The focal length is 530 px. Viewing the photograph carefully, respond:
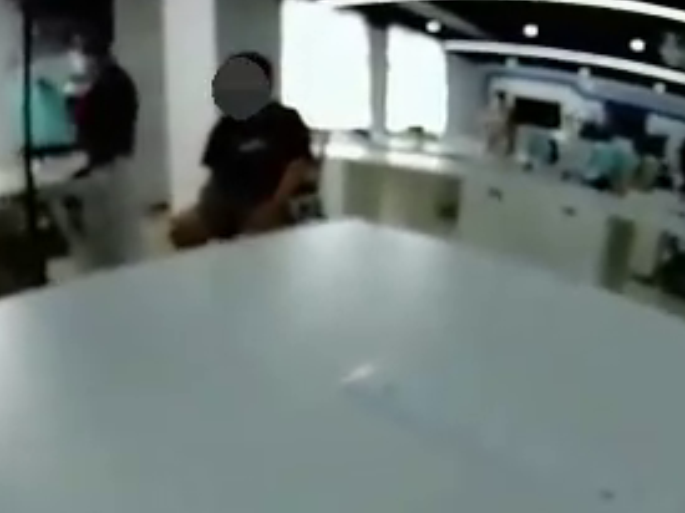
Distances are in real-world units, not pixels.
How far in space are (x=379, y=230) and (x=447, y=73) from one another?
18.018 ft

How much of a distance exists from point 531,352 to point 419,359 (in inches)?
5.59

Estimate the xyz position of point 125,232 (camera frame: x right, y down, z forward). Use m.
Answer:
(-0.992, -0.134, 2.314)

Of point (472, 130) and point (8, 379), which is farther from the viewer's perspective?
point (472, 130)

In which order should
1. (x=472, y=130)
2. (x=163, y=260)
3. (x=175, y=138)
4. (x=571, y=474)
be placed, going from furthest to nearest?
(x=472, y=130) > (x=175, y=138) > (x=163, y=260) > (x=571, y=474)

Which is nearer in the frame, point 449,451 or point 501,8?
point 449,451

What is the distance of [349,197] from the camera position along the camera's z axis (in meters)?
3.142

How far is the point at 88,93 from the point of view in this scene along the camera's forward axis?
2010mm

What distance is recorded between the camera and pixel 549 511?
30.0 cm

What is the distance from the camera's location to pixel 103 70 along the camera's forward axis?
2.068 meters

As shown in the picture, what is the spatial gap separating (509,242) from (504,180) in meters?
0.293

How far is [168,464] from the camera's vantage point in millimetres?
313

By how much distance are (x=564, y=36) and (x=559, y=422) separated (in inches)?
228.30

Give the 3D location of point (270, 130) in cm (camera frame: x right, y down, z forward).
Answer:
(-27.6, -52.2, 212.4)

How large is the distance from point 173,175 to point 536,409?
12.899ft

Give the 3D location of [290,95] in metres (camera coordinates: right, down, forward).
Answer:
(-0.419, -1.490, 4.713)

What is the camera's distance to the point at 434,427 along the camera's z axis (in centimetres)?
39.0

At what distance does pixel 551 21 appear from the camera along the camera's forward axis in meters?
4.840

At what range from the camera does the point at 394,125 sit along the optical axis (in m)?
5.679

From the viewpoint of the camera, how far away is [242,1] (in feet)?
11.366

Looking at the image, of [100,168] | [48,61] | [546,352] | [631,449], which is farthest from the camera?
[100,168]

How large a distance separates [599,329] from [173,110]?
3.730 meters

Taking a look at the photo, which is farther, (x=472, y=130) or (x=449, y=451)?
(x=472, y=130)
